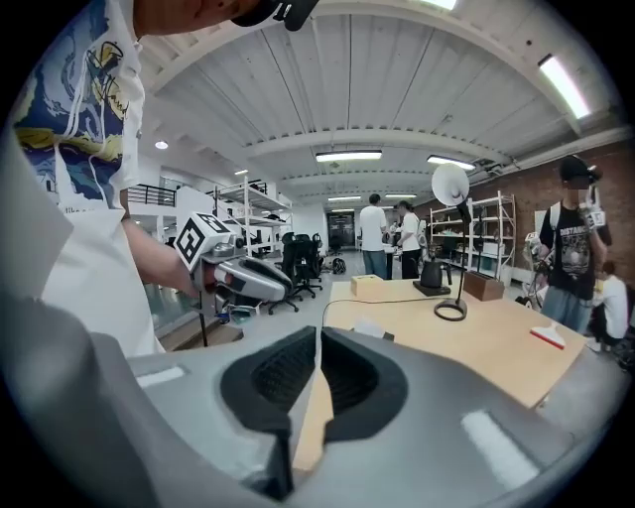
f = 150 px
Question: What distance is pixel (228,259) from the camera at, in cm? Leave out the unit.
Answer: 21

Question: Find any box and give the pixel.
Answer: (371,328)

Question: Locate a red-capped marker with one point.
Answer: No red-capped marker visible.

